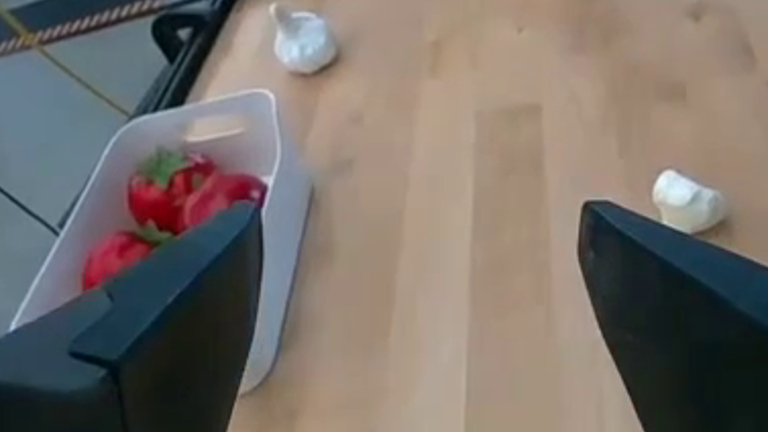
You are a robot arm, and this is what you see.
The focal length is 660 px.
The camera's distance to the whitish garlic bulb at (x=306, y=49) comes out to 598 millimeters.
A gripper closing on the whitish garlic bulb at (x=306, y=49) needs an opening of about 54 millimeters.
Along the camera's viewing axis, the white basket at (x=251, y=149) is 495 millimeters out.
